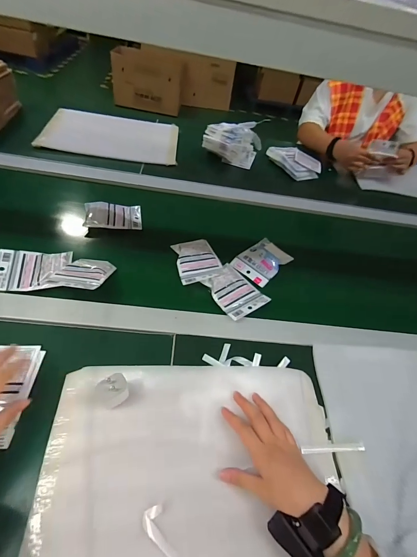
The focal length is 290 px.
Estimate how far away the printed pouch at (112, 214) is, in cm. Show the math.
Opposite edges: (85, 214), (141, 217)
Physical size ≈ 13.8 cm
Size in pixels = √((141 − 85)² + (217 − 214)²) = 56 px
Depth = focal length × physical size ÷ size in pixels = 290 × 13.8 ÷ 56 = 71.5 cm
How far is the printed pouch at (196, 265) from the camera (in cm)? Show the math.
Opposite edges: (178, 273), (220, 261)
Physical size ≈ 9.8 cm
Size in pixels = √((220 − 178)² + (273 − 261)²) = 44 px
Depth = focal length × physical size ÷ size in pixels = 290 × 9.8 ÷ 44 = 64.6 cm
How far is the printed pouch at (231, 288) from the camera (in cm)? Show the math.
Opposite edges: (209, 274), (253, 311)
Physical size ≈ 12.2 cm
Size in pixels = √((253 − 209)² + (311 − 274)²) = 57 px
Depth = focal length × physical size ÷ size in pixels = 290 × 12.2 ÷ 57 = 62.1 cm
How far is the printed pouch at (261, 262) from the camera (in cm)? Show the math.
Opposite edges: (244, 276), (277, 246)
Physical size ≈ 10.5 cm
Size in pixels = √((277 − 244)² + (276 − 246)²) = 45 px
Depth = focal length × physical size ÷ size in pixels = 290 × 10.5 ÷ 45 = 67.7 cm
